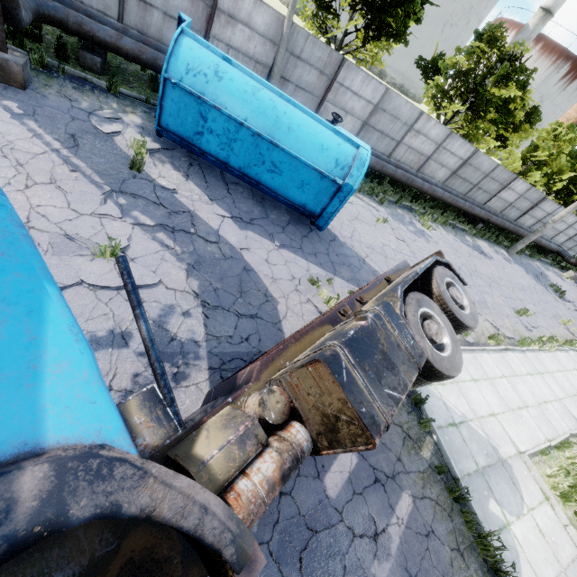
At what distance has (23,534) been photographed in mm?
1064

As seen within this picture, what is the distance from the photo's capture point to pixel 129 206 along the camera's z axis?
648 centimetres

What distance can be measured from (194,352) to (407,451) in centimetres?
477

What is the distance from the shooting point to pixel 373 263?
33.9 feet

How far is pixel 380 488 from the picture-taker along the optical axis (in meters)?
5.20

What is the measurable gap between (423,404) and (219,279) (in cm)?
548

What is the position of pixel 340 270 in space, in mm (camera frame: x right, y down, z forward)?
(1616, -548, 8992)

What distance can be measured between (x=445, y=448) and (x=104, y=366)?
694 cm

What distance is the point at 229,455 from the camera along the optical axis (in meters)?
2.08

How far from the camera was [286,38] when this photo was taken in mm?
11594

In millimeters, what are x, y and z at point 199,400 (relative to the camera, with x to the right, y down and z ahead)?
(-1428, 1805, 4641)

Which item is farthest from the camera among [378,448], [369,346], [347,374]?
[378,448]

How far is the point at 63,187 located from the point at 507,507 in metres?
11.6

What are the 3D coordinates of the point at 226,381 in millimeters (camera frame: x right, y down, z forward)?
(-736, 1112, 3439)

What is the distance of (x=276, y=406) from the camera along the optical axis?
2.45m

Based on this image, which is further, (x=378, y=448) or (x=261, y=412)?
(x=378, y=448)

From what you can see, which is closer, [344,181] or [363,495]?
[363,495]

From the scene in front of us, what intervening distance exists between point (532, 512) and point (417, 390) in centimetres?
358

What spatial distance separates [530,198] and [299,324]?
28689 mm

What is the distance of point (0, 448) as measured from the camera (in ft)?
3.83

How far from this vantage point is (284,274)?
7.59 metres

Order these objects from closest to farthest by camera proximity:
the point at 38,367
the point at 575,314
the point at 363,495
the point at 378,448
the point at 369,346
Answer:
the point at 38,367
the point at 369,346
the point at 363,495
the point at 378,448
the point at 575,314
